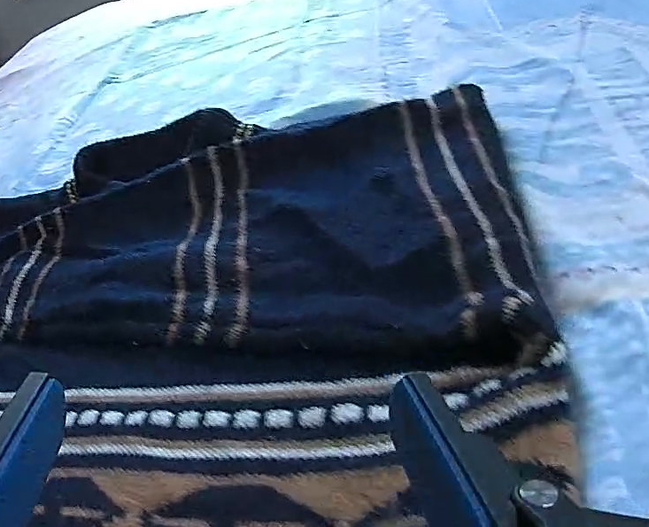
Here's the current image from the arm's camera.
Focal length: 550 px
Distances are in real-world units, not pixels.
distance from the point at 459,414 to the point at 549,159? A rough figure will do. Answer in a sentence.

It comes to 180 millimetres.

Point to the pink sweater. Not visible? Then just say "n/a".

n/a

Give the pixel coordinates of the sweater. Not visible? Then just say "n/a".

264,229

